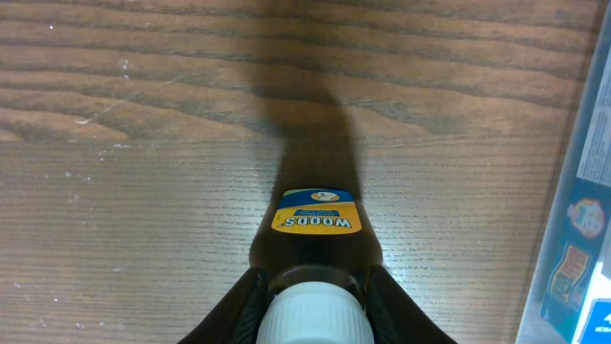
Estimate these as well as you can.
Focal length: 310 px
the spot at pixel (501, 307) camera depth: 18.9cm
distance between the spot at pixel (487, 39) and the spot at pixel (236, 271): 18.5cm
dist the spot at pixel (376, 286) to the spot at pixel (163, 187): 13.8cm
distance the spot at pixel (501, 307) to the spot at pixel (355, 143): 13.8cm
farther target (the spot at pixel (355, 143), the spot at pixel (376, 286)): the spot at pixel (355, 143)
the spot at pixel (487, 39) distance to camera: 15.1cm
